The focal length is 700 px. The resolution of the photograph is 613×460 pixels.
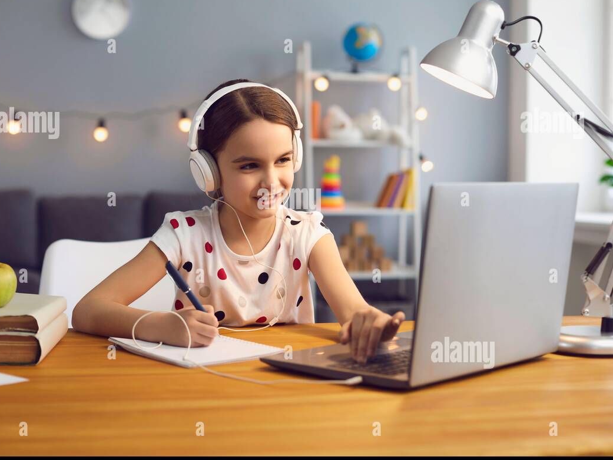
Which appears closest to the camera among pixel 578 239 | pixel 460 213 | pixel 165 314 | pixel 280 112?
pixel 460 213

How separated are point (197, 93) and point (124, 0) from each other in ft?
2.04

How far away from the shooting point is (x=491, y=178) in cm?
415

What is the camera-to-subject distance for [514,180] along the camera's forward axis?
13.6 ft

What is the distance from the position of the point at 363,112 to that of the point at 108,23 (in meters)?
1.49

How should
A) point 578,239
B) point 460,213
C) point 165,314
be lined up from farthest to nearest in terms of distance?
point 578,239, point 165,314, point 460,213

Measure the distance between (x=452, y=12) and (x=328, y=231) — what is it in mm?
2964

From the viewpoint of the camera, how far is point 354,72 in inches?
149

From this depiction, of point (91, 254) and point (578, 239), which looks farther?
point (578, 239)

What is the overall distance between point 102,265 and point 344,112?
2.64 meters

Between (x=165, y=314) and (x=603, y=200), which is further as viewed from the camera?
(x=603, y=200)

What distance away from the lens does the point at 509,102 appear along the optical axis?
4157mm

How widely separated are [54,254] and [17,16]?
2.69 meters

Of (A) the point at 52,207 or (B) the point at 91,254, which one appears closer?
(B) the point at 91,254

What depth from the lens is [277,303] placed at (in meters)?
1.46

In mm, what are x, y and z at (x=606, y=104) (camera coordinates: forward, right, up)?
(3818, 1616, 675)

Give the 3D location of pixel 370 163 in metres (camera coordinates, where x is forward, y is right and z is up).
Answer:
(4.07, 0.37, 0.38)

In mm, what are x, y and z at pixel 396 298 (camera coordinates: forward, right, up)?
(3749, 479, -363)

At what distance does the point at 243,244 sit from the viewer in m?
1.44

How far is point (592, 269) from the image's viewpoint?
113 cm

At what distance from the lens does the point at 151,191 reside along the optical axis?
383 centimetres

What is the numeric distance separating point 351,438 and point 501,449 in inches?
5.1

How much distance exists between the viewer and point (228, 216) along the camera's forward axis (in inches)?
56.4
